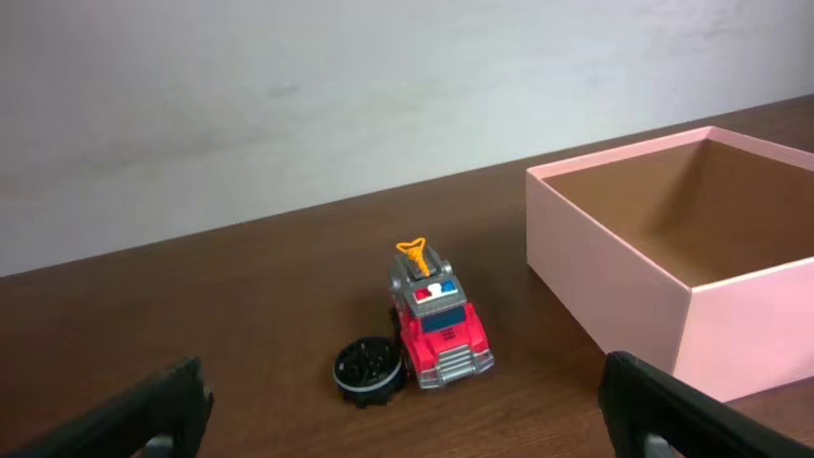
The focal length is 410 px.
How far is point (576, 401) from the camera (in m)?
0.28
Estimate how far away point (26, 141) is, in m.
0.52
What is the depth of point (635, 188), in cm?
39.0
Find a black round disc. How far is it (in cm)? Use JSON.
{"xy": [369, 369], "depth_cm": 30.3}
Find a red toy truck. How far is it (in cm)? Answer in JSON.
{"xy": [433, 323], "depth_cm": 28.5}
